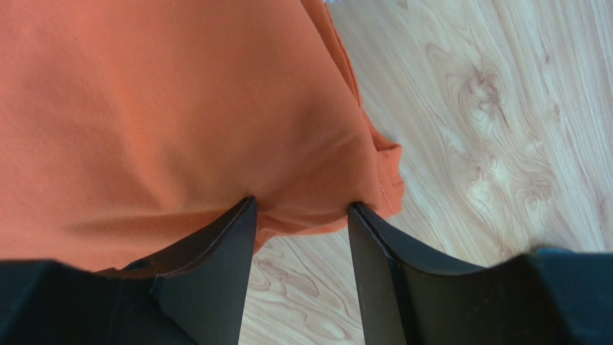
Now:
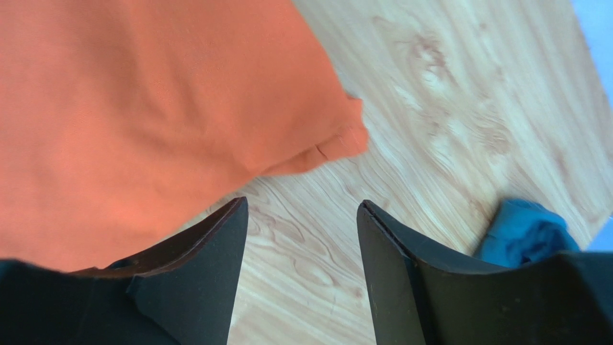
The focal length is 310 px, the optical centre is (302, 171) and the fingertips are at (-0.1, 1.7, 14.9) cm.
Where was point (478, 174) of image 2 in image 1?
[514, 221]
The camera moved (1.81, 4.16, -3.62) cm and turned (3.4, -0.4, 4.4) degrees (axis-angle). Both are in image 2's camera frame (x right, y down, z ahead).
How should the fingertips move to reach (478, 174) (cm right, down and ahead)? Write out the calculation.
In image 1: (514, 221)
Lens distortion: small
With the camera's turn undone = (514, 221) rotated by (-3.4, 0.4, -4.4) degrees = (523, 224)
Disparity in y = 224 - 174 = 50 px
Pixels from centre = 224 - 171 = 53 px
Depth = (focal length × move down - pixels from centre × move ahead) / disparity = (310 × 4.16 - 53 × (-3.62)) / 50 = (1289.6 - (-191.86)) / 50 = 1481.46 / 50 = 29.6 cm
Right of the camera = (x - centre x) × depth / focal length = (478 - 302) × 29.6 / 310 = 16.8 cm
Down from the camera = (y - centre y) × depth / focal length = (174 - 171) × 29.6 / 310 = 0.3 cm
From the fingertips = (right, down, depth) - fingertips = (16.8, 0.3, 29.6) - (-0.1, 1.7, 14.9) = (16.9, -1.4, 14.7) cm
Between the fingers? no
